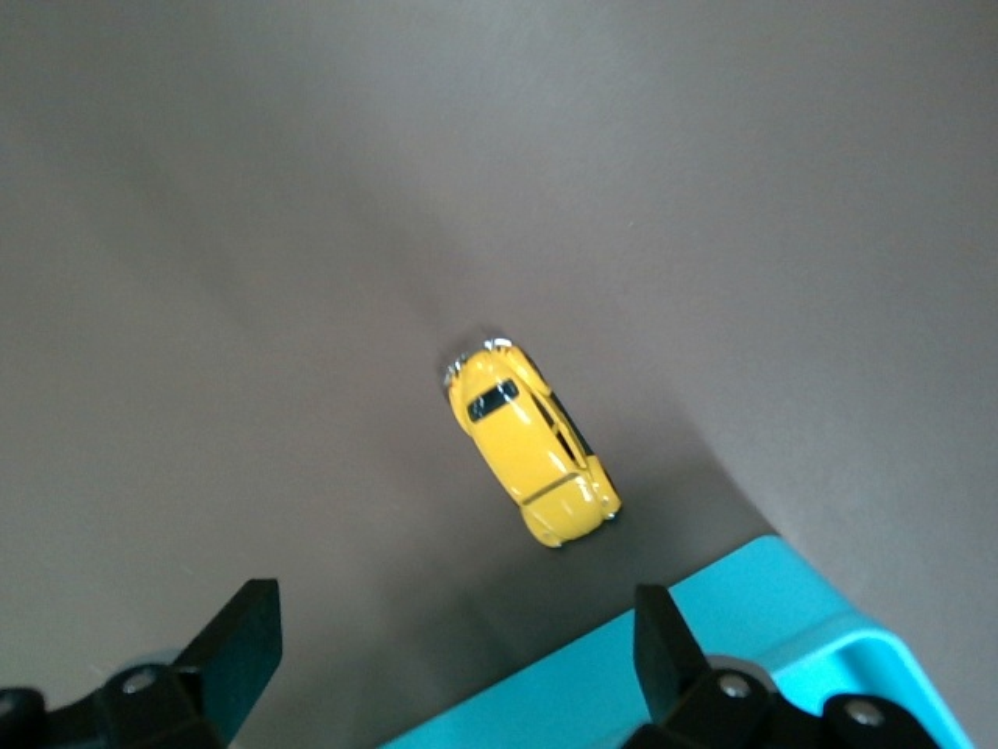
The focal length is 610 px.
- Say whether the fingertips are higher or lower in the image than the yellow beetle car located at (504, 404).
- lower
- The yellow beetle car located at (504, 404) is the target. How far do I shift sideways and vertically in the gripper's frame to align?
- right by 1.3 centimetres and up by 3.3 centimetres
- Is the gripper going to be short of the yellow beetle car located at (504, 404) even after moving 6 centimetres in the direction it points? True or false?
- true
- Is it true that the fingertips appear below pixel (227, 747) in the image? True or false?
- false
